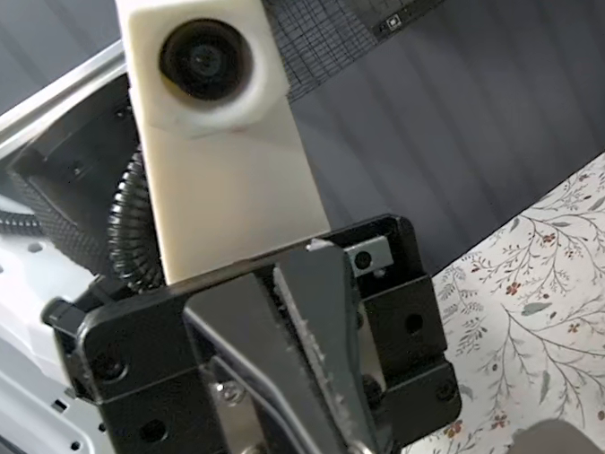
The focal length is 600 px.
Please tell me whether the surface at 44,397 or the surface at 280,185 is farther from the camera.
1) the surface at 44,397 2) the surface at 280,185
1
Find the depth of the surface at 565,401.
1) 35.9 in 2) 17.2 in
2
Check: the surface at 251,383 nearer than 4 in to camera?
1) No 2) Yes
1
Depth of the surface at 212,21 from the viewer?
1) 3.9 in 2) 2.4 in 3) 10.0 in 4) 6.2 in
4
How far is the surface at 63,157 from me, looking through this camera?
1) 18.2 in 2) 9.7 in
2
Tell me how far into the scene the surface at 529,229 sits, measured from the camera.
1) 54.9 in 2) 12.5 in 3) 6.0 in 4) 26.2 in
4
